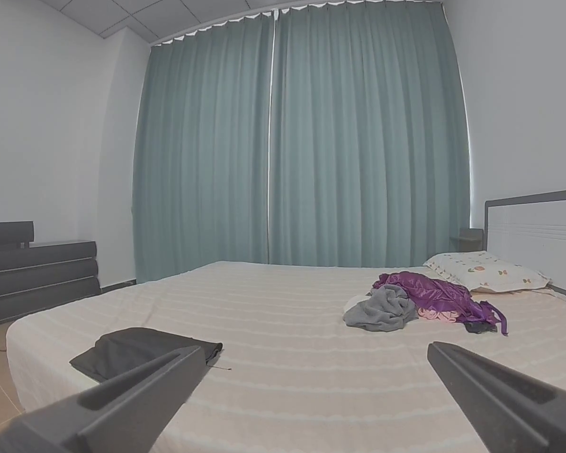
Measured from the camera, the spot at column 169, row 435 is 30.6 centimeters away.
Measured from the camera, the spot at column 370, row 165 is 183.9 centimeters away.
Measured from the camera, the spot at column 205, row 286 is 118.2 centimeters away.
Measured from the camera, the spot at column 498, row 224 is 116.7 centimeters away.
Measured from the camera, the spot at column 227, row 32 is 219.0 centimeters away.
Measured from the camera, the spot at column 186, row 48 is 235.3 centimeters away.
